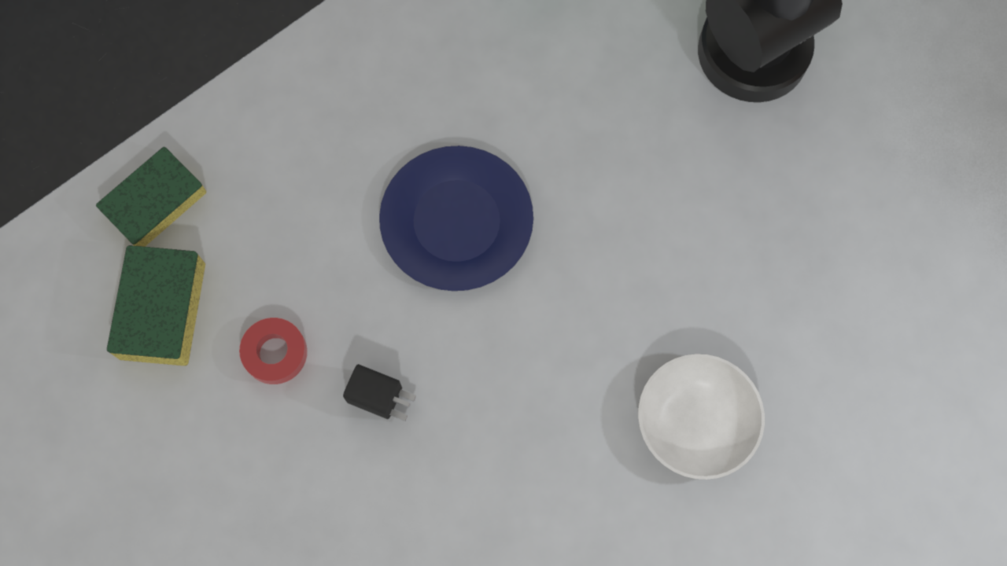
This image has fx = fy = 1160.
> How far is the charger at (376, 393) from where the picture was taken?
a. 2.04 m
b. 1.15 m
b
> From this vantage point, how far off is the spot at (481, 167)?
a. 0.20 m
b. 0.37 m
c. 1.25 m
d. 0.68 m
c
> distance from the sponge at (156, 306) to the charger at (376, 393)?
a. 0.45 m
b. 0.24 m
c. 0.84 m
b
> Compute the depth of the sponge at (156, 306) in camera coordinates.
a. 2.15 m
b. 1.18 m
b
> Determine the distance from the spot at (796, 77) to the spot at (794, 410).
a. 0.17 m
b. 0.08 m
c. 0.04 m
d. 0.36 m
d
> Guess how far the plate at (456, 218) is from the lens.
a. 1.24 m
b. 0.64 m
a
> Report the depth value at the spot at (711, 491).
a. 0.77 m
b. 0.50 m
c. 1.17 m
c
